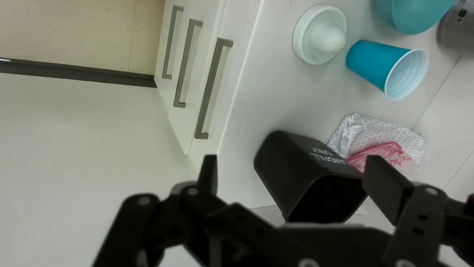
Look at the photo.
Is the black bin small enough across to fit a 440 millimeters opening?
yes
